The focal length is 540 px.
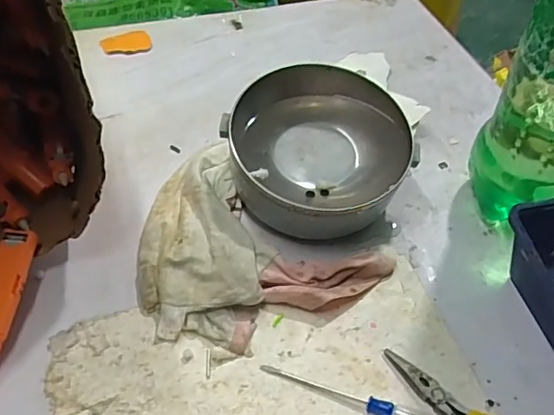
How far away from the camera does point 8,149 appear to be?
16.74 inches

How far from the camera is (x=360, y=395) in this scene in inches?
14.10

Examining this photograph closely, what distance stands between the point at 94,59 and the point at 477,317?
451 millimetres

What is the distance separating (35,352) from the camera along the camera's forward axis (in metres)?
0.366

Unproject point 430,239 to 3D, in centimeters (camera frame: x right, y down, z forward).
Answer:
(12.7, 2.7, 44.6)

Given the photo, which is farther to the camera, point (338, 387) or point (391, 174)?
point (391, 174)

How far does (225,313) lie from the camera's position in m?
0.385

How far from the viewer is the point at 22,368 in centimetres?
35.8

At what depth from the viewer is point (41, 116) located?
0.444 meters

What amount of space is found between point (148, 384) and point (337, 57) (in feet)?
1.312

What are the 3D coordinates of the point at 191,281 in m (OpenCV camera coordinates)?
(-0.062, 0.054, 0.393)

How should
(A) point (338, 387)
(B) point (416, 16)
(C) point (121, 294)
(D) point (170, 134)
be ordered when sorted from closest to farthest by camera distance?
(A) point (338, 387)
(C) point (121, 294)
(D) point (170, 134)
(B) point (416, 16)

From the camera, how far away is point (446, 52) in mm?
614

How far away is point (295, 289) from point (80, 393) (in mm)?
157

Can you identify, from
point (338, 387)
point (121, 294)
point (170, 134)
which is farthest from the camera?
point (170, 134)

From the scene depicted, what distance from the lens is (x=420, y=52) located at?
61.0cm

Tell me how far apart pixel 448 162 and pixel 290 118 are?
165 mm

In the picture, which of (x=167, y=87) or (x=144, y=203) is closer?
(x=144, y=203)

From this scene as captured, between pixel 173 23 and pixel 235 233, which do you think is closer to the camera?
pixel 235 233

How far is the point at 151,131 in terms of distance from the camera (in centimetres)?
51.5

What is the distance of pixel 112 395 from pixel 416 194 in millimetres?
296

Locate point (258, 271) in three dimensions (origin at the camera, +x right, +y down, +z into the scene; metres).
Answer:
(-0.014, 0.047, 0.398)

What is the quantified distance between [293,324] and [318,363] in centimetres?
3.4
